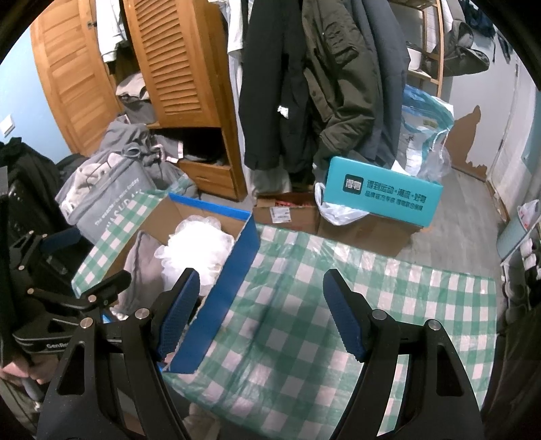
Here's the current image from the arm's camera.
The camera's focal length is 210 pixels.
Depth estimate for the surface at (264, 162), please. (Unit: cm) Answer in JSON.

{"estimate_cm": 64.8}

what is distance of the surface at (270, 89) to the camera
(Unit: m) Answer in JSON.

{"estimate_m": 0.510}

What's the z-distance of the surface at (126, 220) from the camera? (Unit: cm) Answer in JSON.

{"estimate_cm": 56.8}

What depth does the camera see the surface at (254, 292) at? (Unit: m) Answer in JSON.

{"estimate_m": 0.385}

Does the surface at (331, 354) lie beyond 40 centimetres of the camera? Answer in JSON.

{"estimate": false}

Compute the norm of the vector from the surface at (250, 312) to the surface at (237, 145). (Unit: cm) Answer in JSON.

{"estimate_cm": 71.5}

